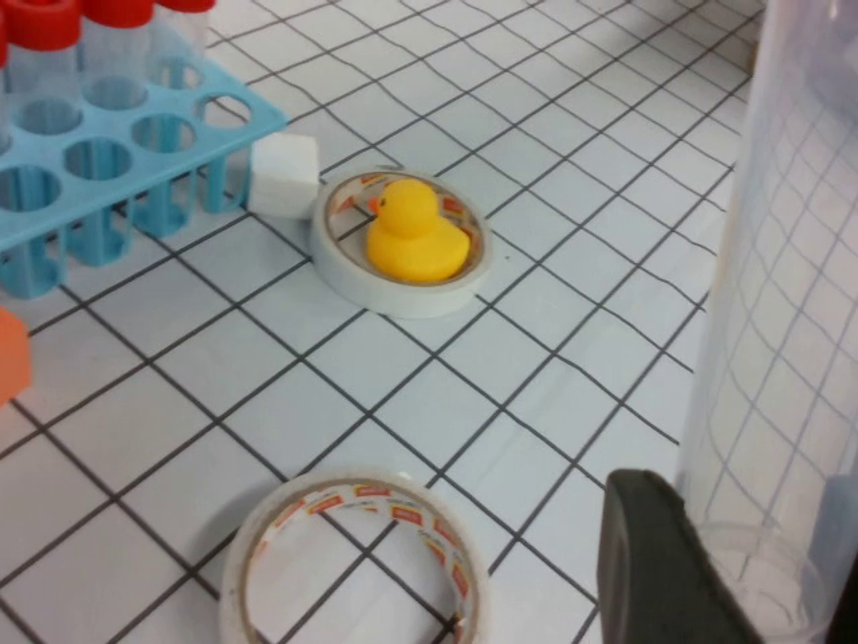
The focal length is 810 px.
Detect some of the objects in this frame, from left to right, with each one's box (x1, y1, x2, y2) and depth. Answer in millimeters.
1. orange block: [0, 309, 32, 405]; 308 mm
2. blue test tube rack: [0, 62, 287, 299]; 329 mm
3. white tape roll: [220, 470, 489, 644]; 314 mm
4. white cube: [248, 133, 319, 219]; 416 mm
5. white tape roll: [310, 168, 492, 318]; 394 mm
6. yellow rubber duck: [366, 178, 471, 283]; 406 mm

